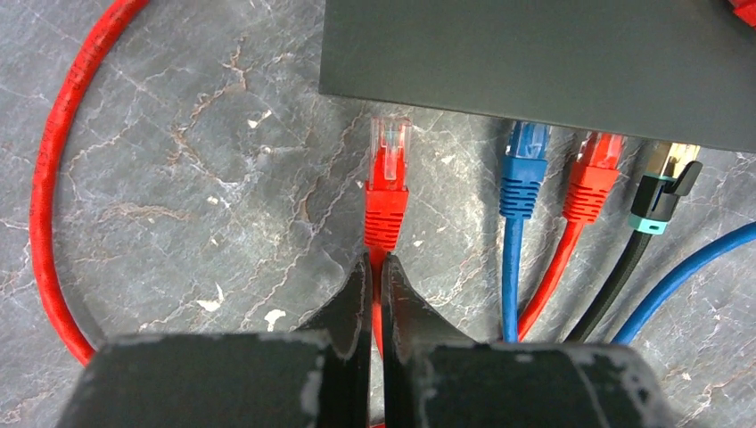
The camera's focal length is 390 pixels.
Prompt: How far to the side of the end effector does the red plug seen at [387, 193] lie? Answer in a sentence.
Response: Compared with the fingertips, the red plug seen at [387, 193] sits off to the side by 0.003 m to the right.

